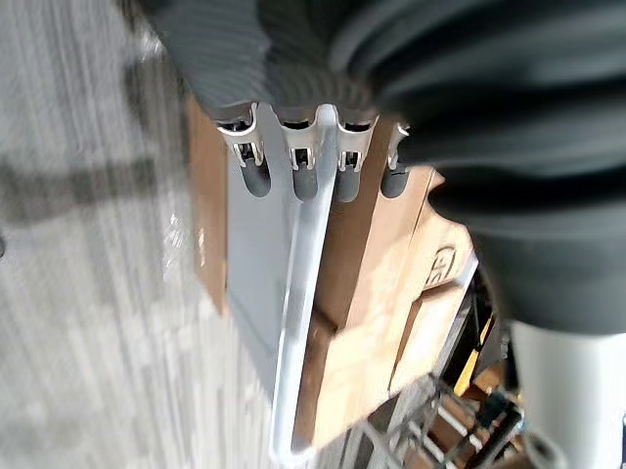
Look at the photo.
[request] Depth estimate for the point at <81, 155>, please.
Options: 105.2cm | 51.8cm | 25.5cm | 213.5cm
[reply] 51.8cm
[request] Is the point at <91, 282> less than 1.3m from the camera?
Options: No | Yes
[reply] Yes
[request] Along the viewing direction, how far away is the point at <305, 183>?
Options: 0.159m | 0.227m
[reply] 0.159m
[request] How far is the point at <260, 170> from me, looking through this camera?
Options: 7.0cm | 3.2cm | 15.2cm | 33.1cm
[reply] 15.2cm
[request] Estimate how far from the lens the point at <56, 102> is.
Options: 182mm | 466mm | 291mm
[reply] 466mm
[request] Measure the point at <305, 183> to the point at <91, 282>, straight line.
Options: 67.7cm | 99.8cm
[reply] 67.7cm
